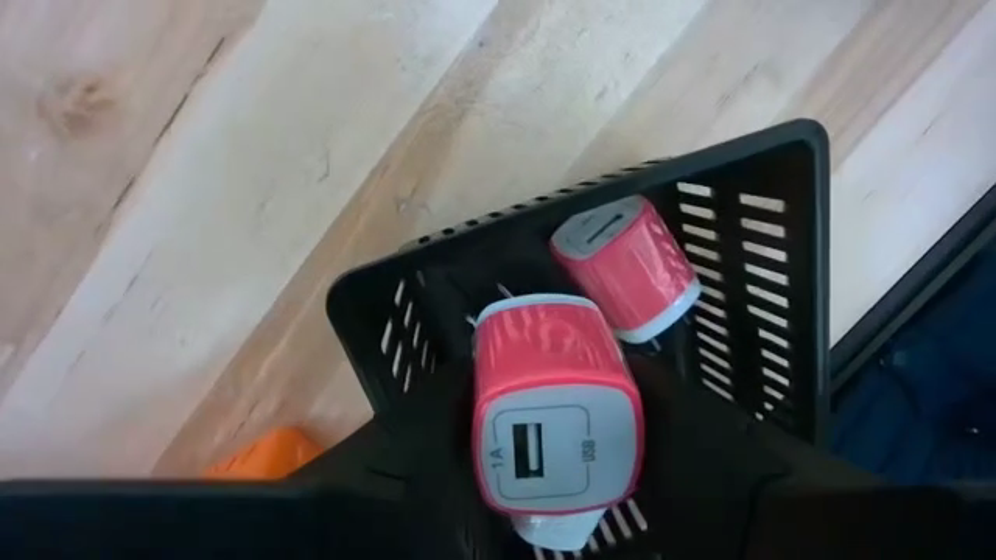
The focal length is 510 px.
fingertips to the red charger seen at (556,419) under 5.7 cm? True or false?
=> true
